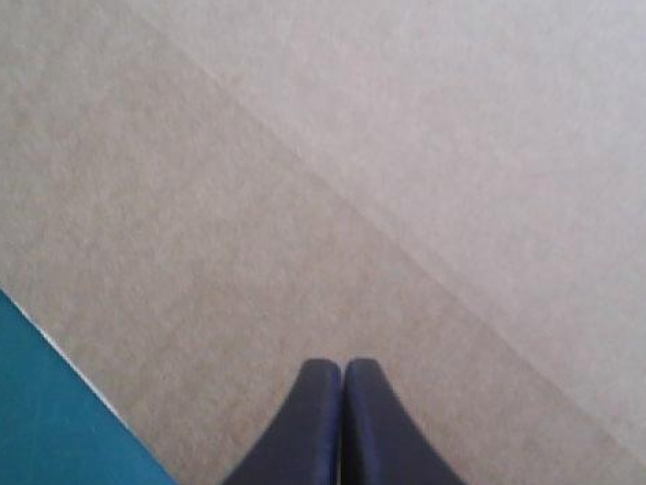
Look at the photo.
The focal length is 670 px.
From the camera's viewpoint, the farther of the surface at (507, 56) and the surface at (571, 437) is the surface at (507, 56).
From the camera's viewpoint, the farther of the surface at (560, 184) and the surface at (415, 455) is the surface at (560, 184).
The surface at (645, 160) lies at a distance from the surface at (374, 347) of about 11 cm.
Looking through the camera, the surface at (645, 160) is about 22 cm away.
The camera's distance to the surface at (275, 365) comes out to 21 cm.
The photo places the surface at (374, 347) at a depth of 21 cm.
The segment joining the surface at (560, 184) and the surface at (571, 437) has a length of 8 cm.
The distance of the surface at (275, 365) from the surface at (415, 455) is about 12 cm.
